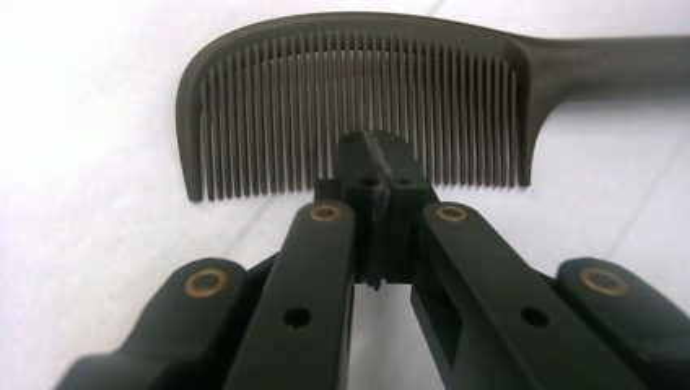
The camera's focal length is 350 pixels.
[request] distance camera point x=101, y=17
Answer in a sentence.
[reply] I'd say 11.5 centimetres.
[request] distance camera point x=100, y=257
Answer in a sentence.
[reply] I'd say 10.4 centimetres.
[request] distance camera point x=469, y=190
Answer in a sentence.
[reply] I'd say 10.4 centimetres.
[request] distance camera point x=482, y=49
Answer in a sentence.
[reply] I'd say 10.6 centimetres.
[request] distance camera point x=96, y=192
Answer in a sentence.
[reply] I'd say 10.6 centimetres.
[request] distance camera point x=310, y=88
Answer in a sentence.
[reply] I'd say 10.4 centimetres.
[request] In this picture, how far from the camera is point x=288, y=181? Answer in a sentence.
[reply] The depth is 10.2 centimetres.
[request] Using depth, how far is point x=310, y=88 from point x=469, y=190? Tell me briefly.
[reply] About 5.6 centimetres apart.
